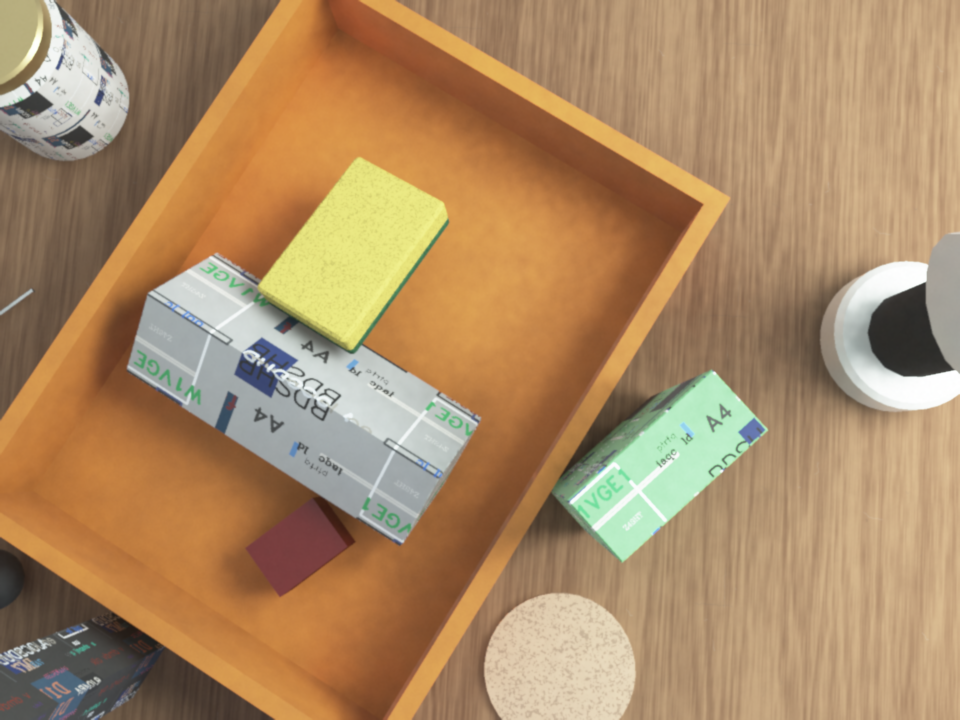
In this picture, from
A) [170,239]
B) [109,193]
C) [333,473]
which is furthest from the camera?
[109,193]

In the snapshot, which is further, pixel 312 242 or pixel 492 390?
pixel 492 390

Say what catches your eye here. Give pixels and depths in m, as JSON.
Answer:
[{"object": "coaster", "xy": [559, 661], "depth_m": 0.616}]

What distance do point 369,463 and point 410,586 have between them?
0.379 ft

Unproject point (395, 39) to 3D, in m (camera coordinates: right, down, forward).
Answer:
(-0.055, -0.208, 0.619)

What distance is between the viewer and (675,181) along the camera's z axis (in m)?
0.575

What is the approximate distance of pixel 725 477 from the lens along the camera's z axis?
630 mm

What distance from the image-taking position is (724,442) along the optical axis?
0.443m

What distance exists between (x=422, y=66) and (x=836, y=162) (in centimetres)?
28.8

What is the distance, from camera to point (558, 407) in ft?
2.081

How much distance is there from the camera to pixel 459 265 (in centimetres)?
64.6

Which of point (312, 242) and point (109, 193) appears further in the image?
point (109, 193)

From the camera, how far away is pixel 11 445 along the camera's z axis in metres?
0.574

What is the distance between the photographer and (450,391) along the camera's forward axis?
637 millimetres

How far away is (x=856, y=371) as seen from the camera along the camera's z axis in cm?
60.0

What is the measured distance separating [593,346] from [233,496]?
25.9cm

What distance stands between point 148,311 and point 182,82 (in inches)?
7.79

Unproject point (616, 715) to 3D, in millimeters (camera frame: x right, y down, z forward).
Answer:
(87, 228, 612)
